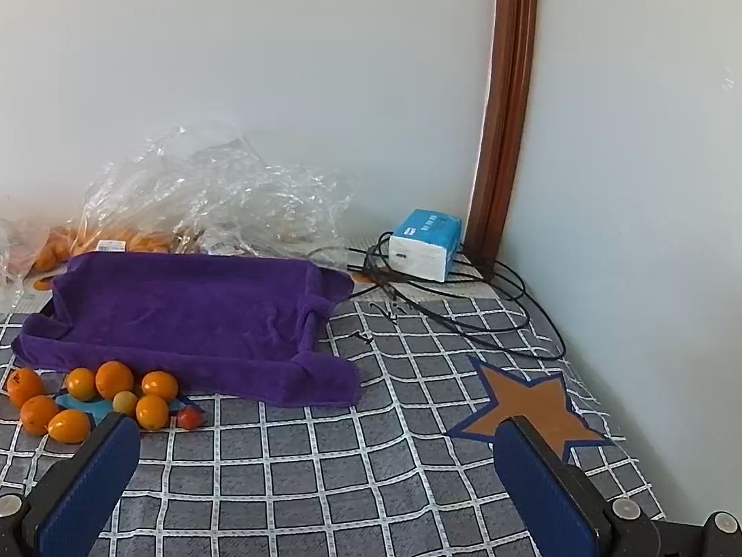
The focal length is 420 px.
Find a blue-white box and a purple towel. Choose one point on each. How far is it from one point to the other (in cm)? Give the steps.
Blue-white box: pixel (423, 243), depth ≈ 58.4 cm
Purple towel: pixel (234, 326), depth ≈ 48.2 cm
Gap in the image plane ≈ 27.2 cm
Depth gap = 58.4 − 48.2 = 10.2 cm
Distance = √(gap in the image plane² + depth gap²) = √(27.2² + 10.2²) = 29.0 cm
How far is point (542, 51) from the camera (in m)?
0.517
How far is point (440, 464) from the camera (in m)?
0.329
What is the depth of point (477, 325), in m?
0.521
